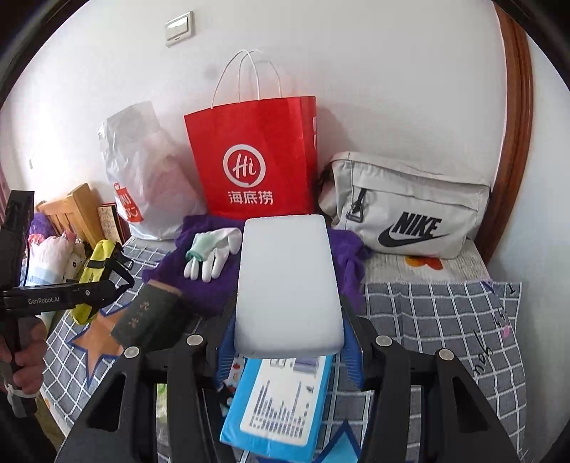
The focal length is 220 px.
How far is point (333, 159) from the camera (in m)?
0.371
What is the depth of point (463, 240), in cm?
33.9
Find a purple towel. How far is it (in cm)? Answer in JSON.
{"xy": [206, 293], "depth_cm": 34.0}
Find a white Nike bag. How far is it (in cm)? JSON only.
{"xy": [402, 208], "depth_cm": 33.9}
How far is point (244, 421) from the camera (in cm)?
15.3
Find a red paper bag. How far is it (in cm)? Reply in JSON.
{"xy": [254, 150], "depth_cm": 35.4}
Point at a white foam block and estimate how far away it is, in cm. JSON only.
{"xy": [288, 309], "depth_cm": 10.0}
